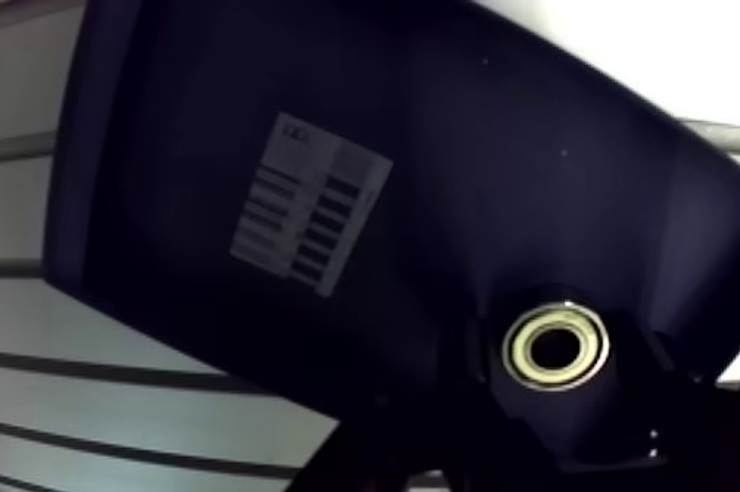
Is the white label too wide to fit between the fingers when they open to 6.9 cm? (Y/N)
N
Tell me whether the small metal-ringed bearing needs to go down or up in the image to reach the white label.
up
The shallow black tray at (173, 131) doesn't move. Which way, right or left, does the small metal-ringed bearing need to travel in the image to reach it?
left
